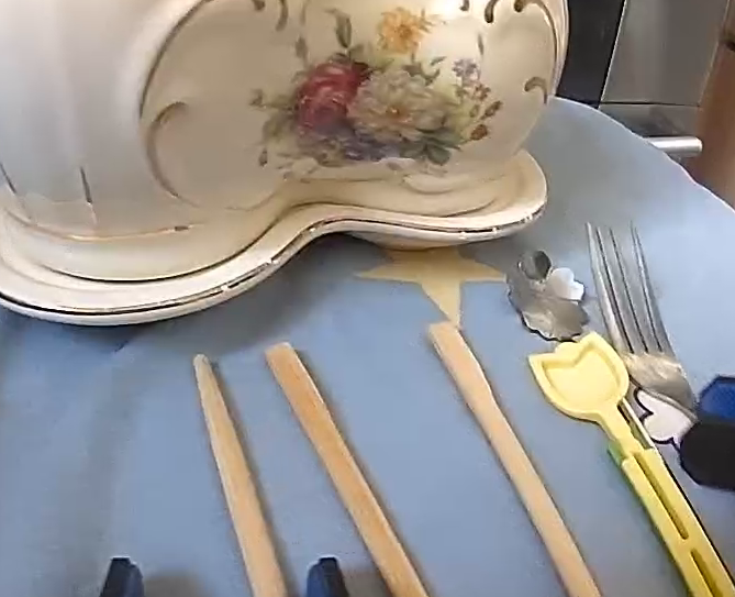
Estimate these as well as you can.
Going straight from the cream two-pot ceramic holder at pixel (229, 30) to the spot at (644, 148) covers 27.1 centimetres.
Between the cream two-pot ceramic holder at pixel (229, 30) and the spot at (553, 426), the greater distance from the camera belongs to the spot at (553, 426).
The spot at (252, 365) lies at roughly 16.3 centimetres from the camera.
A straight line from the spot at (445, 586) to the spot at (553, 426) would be 5.6 centimetres long.
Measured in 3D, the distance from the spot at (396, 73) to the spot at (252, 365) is 7.9 centimetres.
